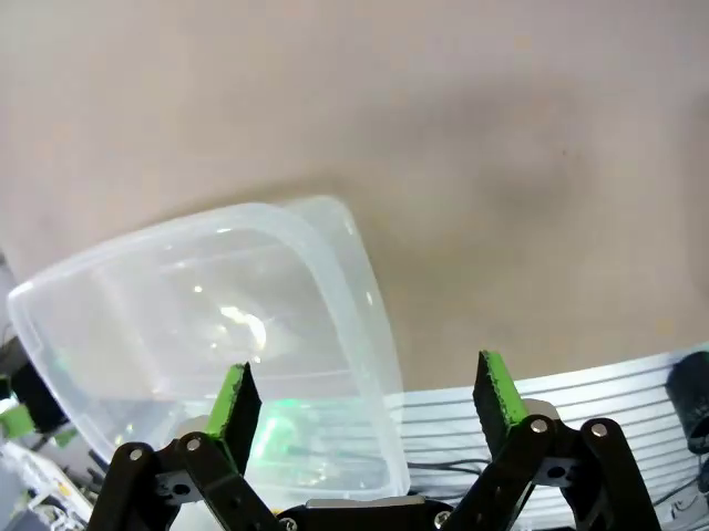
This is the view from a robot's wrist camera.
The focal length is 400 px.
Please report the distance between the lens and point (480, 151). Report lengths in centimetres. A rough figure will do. 21 centimetres
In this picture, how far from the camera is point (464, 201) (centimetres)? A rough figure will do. 23 centimetres
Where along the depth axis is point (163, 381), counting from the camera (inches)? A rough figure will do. 15 inches
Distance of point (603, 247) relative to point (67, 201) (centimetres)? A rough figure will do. 46 centimetres
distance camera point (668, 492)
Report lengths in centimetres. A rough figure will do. 45 centimetres
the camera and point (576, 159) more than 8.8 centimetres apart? yes
